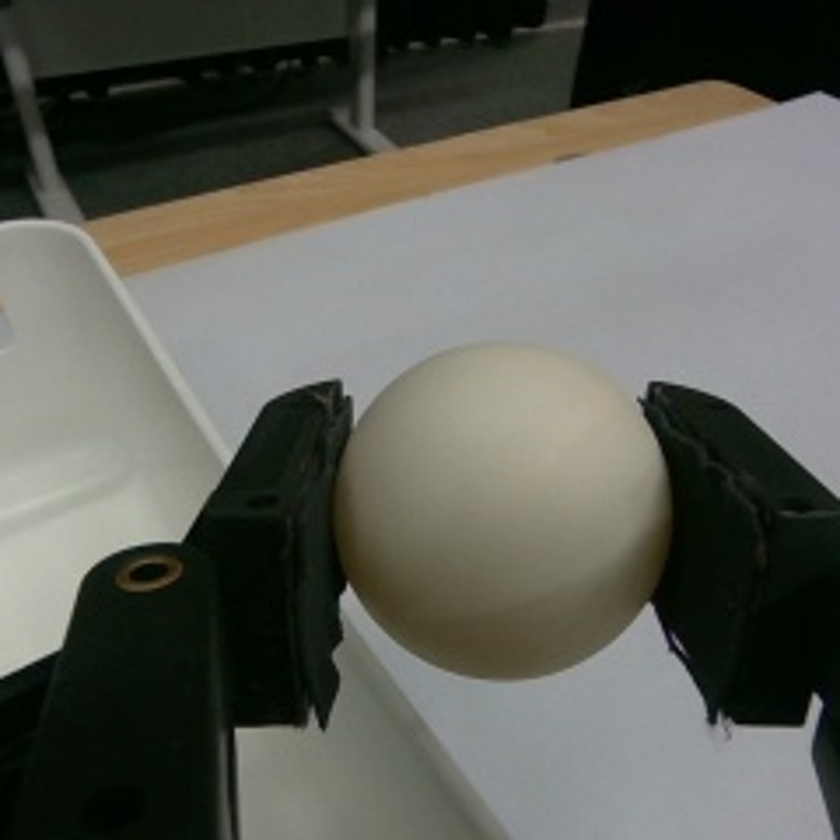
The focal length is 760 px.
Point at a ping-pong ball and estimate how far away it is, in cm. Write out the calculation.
Pixel: (502, 481)
Edges: (334, 511), (670, 511)
Span in the image = 670 - 334 = 336 px
Physical span ~ 3.8 cm
Distance = focal length * physical span / span in the image = 760 * 3.8 / 336 = 8.6 cm
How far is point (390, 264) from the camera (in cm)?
40.1
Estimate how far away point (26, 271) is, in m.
0.238
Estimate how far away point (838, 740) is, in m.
0.071
